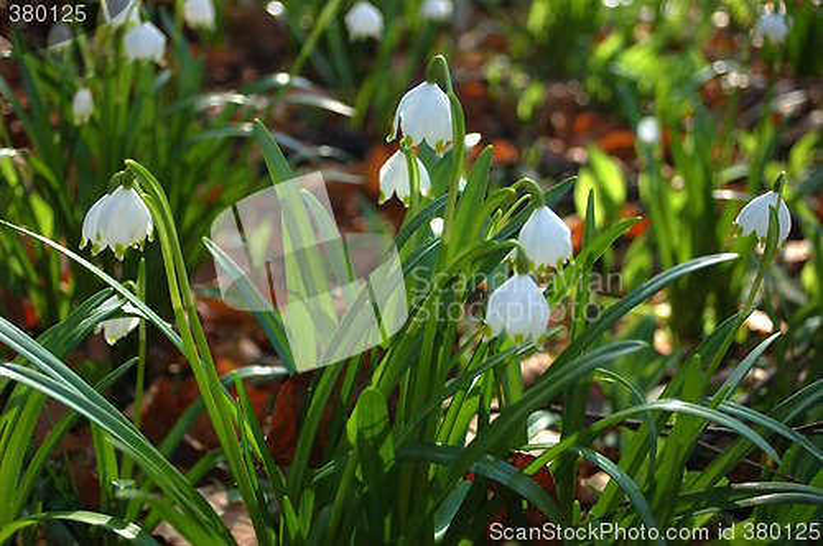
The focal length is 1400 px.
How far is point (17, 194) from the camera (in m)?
0.616
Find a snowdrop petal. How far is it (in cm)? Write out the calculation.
Position in the image: (425, 117)
Opposite edges: (417, 86), (438, 153)
Apparent span = √((438 − 417)² + (153 − 86)²) = 70 px
True span ≈ 2.2 cm
Distance from the camera = focal length × true span / apparent span = 1400 × 2.2 / 70 = 44.0 cm
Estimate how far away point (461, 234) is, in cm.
45.4
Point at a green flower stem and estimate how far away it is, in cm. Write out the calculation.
Position in the image: (139, 367)
Opposite edges: (130, 477), (145, 259)
Apparent span = √((145 − 130)² + (477 − 259)²) = 219 px
True span ≈ 7.6 cm
Distance from the camera = focal length × true span / apparent span = 1400 × 7.6 / 219 = 48.6 cm
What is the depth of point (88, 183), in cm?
61.9
